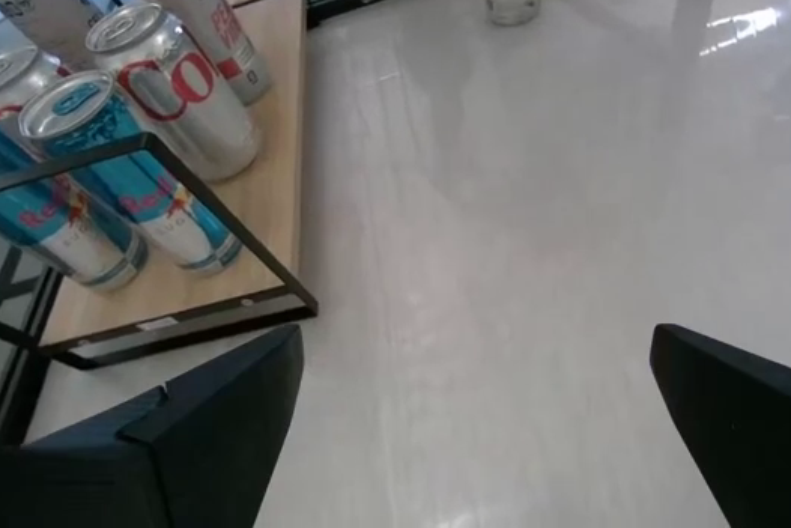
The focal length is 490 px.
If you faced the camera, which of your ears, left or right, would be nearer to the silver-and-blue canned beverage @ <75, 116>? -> right
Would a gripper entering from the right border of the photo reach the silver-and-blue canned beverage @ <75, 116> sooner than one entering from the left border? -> no
